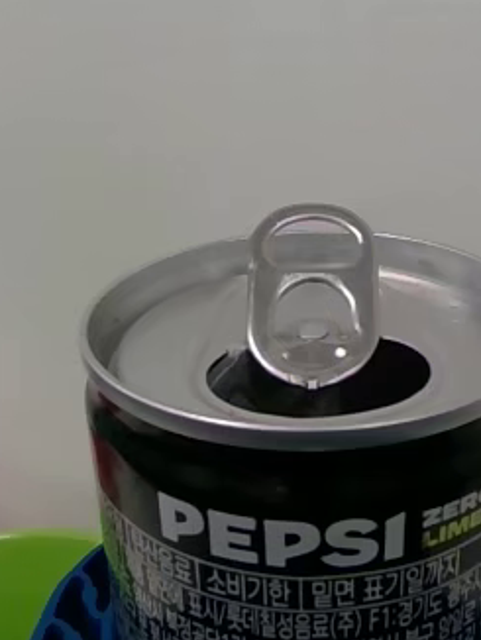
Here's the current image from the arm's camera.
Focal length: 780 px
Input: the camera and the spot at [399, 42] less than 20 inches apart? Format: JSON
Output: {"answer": true}
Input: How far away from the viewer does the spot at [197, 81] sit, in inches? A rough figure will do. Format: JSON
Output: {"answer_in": 12}
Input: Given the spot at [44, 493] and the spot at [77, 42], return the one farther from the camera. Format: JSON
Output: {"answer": "spot at [44, 493]"}
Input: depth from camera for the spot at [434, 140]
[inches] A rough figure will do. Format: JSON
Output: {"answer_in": 10}
